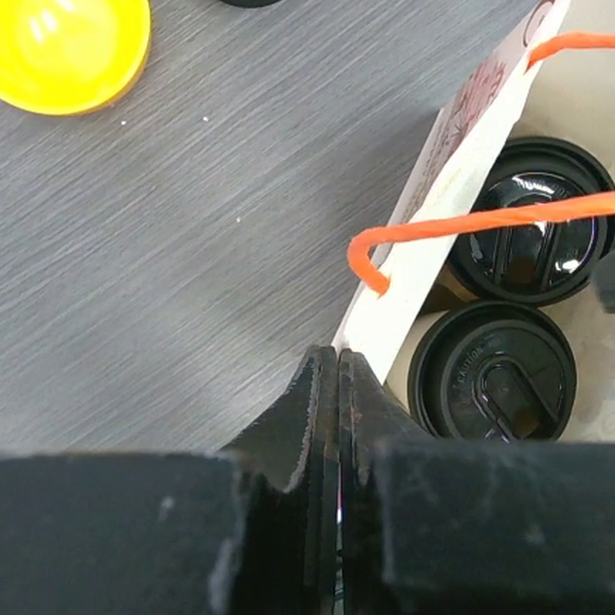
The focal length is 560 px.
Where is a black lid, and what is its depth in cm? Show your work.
Location: (494, 375)
Edge pixels: (412, 366), (576, 375)
Size in pixels = sqrt((576 - 412)**2 + (375 - 366)**2) = 164 px
Physical size ~ 8.1 cm
Distance = focal length * physical size / size in pixels = 560 * 8.1 / 164 = 27.7 cm
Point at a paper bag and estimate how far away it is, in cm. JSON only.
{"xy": [412, 262], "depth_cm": 14.9}
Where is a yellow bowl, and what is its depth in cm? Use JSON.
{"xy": [47, 24], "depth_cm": 34.7}
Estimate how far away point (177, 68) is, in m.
0.381
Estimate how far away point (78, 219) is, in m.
0.383
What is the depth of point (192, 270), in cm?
39.3
